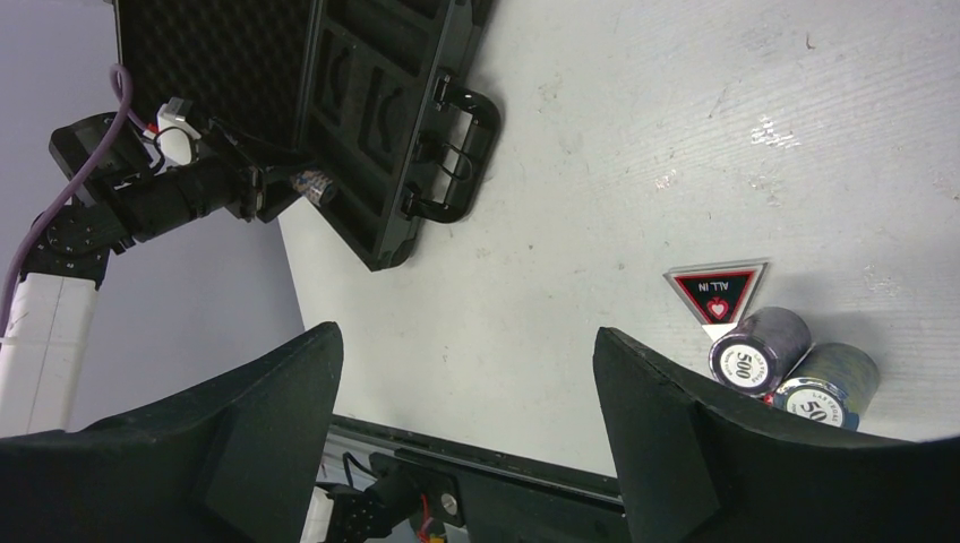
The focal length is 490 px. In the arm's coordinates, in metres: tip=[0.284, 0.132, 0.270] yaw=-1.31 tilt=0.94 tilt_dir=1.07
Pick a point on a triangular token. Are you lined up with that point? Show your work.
Triangular token: pixel (714, 287)
Spot straight below the gripper: (746, 222)
Gap right in the picture ≈ -0.012 m
Gap up in the picture ≈ -0.049 m
Picture right, in the arm's axes = (cos(yaw), sin(yaw)) = (cos(-1.31), sin(-1.31)) = (0.258, -0.966)
Picture up, in the arm's axes = (-sin(yaw), cos(yaw)) = (0.966, 0.258)
Move = gap right * picture right + gap up * picture up = -0.012 * (0.258, -0.966) + (-0.049) * (0.966, 0.258) = (-0.050, -0.001) m
New position = tip + move = (0.284, 0.132) + (-0.050, -0.001) = (0.234, 0.131) m
Length of the move = sqrt((-0.050)^2 + (-0.001)^2) = 0.050 m
Lined up (within 0.02 m)? 0.050 >= 0.02, so no
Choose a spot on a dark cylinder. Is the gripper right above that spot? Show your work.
Dark cylinder: pixel (754, 355)
Spot straight below the gripper: (746, 222)
Gap right in the picture ≈ 0.034 m
Gap up in the picture ≈ -0.065 m
Picture right, in the arm's axes = (cos(yaw), sin(yaw)) = (cos(-1.31), sin(-1.31)) = (0.258, -0.966)
Picture up, in the arm's axes = (-sin(yaw), cos(yaw)) = (0.966, 0.258)
Move = gap right * picture right + gap up * picture up = 0.034 * (0.258, -0.966) + (-0.065) * (0.966, 0.258) = (-0.054, -0.050) m
New position = tip + move = (0.284, 0.132) + (-0.054, -0.050) = (0.230, 0.082) m
Length of the move = sqrt((-0.054)^2 + (-0.050)^2) = 0.074 m
Lined up (within 0.02 m)? 0.074 >= 0.02, so no
